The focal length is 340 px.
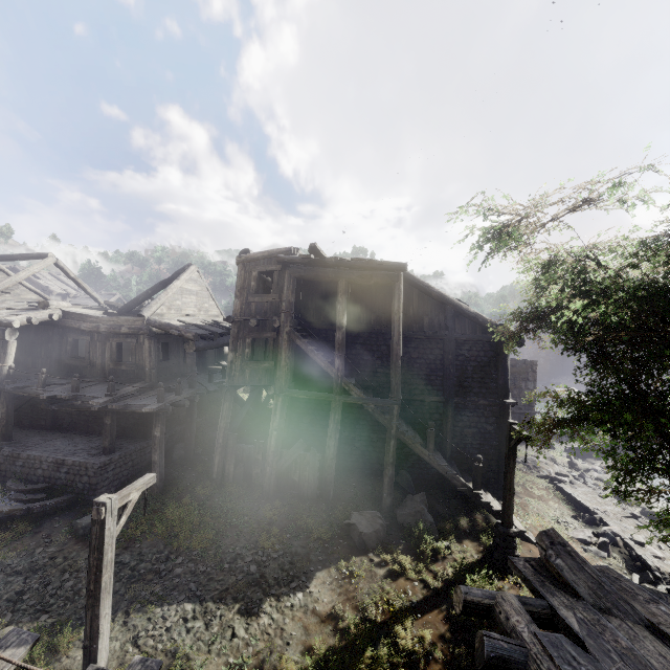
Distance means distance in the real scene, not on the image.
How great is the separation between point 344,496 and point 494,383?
828 cm

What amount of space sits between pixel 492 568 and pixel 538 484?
29.0 ft

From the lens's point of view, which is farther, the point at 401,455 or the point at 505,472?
the point at 401,455

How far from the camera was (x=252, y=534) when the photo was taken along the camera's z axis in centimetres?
1148

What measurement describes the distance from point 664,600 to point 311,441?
1272 centimetres

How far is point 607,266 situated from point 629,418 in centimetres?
337

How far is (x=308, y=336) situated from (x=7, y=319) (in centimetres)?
1240

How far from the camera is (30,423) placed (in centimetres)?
1612

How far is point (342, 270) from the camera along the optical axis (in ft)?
44.9

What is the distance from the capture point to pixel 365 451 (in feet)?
51.1

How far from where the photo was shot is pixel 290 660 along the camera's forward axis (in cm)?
791

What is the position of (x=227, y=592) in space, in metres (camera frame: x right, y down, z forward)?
(-3.04, 7.27, 9.48)

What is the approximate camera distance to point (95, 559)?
6.00 metres

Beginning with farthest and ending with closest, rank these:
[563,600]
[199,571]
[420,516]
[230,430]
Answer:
[230,430]
[420,516]
[199,571]
[563,600]

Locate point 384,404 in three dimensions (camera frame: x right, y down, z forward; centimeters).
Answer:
(198, 277, 1334)

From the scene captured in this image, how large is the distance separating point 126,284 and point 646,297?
68.9 metres

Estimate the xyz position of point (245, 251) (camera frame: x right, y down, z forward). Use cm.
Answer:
(-386, -358, 1443)

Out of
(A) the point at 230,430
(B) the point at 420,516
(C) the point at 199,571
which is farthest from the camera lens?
(A) the point at 230,430

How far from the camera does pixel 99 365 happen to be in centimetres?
1584

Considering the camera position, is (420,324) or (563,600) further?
(420,324)

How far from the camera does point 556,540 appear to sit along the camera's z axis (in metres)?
4.93

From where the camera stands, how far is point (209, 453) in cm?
1605

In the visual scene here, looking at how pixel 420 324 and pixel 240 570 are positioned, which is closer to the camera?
pixel 240 570
